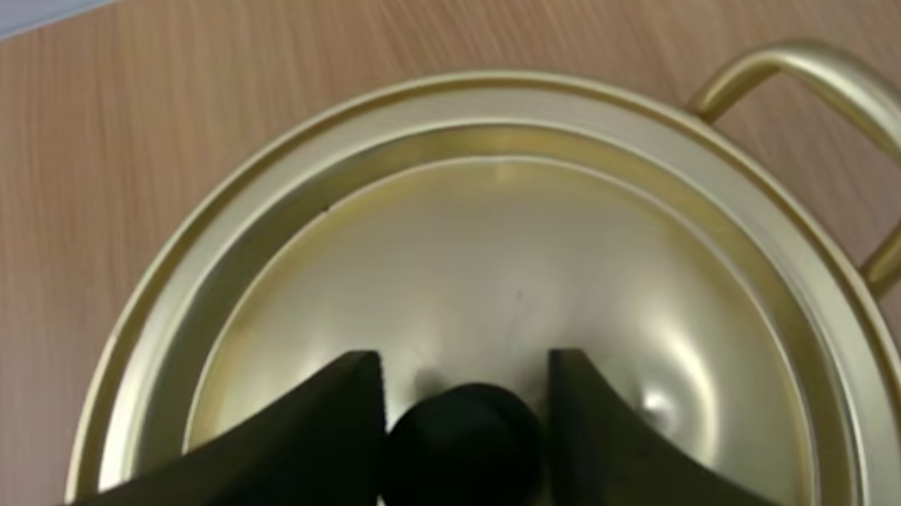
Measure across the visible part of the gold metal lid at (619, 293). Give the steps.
True span: about 15.2 cm
Endpoints: (176, 234), (886, 330)
Apparent span = sqrt((886 - 176)^2 + (330 - 234)^2) = 716 px
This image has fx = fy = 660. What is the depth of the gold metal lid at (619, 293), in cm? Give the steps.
Depth = focal length * true span / apparent span = 660 * 15.2 / 716 = 14.0 cm
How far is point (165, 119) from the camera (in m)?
0.24
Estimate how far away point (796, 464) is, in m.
0.13
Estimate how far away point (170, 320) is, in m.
0.15
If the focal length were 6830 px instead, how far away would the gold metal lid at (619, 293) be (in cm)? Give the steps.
Depth = focal length * true span / apparent span = 6830 * 15.2 / 716 = 145.0 cm
